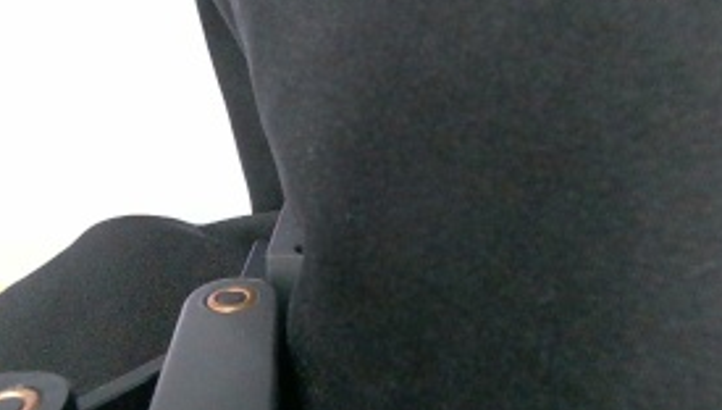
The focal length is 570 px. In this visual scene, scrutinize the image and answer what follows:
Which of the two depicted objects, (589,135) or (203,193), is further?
(203,193)

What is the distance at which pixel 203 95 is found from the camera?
257 millimetres

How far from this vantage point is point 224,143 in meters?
0.254

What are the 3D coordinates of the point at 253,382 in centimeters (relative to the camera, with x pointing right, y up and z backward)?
(-1.3, -2.2, -7.1)

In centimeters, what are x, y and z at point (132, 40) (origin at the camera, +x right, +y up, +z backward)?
(-10.1, 7.2, -25.7)

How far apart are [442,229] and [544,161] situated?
0.013 metres

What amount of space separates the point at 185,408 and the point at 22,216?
0.209 meters

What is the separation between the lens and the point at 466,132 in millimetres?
60

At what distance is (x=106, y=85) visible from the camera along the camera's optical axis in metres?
0.252

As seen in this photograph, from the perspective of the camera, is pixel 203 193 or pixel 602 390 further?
pixel 203 193

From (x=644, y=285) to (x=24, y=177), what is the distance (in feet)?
0.826

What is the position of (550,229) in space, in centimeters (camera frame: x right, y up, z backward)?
(1.9, -0.3, -5.7)

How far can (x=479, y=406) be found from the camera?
60 millimetres

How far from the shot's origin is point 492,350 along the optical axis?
59 millimetres

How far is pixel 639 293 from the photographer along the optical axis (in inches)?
2.09

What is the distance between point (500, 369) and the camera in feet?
0.193

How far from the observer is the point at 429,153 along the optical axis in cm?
6.2

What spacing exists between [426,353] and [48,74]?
0.245 metres
